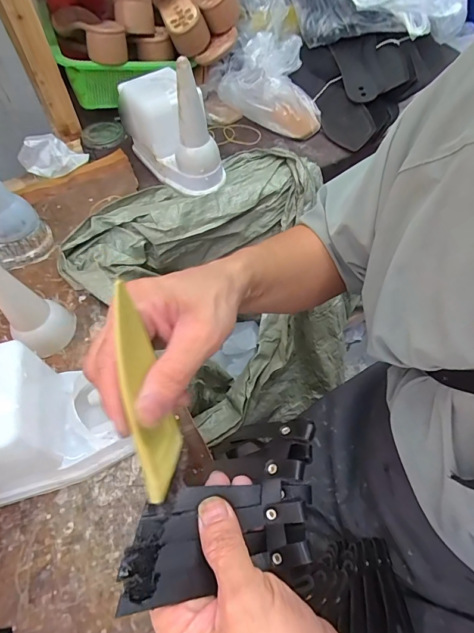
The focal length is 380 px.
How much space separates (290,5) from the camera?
2.334ft

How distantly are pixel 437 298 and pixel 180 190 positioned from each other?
1.530 ft

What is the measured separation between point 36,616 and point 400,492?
336mm

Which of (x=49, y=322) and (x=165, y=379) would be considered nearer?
(x=165, y=379)

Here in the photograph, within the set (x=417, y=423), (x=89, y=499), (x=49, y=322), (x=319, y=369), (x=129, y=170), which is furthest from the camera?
(x=319, y=369)

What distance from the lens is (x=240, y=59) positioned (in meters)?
0.70

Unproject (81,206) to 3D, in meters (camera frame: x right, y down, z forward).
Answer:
(-0.253, -0.179, 0.618)

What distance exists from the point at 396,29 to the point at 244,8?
27.8 cm

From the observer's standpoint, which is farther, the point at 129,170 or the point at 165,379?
the point at 129,170

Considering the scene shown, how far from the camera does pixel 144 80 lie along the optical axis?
591mm

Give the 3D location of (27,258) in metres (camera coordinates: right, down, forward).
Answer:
(-0.303, -0.083, 0.550)

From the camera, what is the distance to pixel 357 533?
0.44 meters

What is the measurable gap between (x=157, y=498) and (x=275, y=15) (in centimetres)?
82.8

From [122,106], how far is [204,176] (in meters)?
0.24

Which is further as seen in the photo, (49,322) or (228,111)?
(228,111)

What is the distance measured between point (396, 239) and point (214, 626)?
270 millimetres

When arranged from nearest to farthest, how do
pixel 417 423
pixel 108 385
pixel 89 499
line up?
pixel 108 385, pixel 417 423, pixel 89 499

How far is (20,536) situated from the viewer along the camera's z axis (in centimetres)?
35.2

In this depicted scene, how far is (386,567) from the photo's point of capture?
1.288 ft

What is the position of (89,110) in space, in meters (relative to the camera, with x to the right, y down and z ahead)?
(-0.277, -0.387, 0.714)

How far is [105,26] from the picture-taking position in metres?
0.62

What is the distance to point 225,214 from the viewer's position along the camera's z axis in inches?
23.33

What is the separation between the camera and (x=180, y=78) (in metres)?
0.48
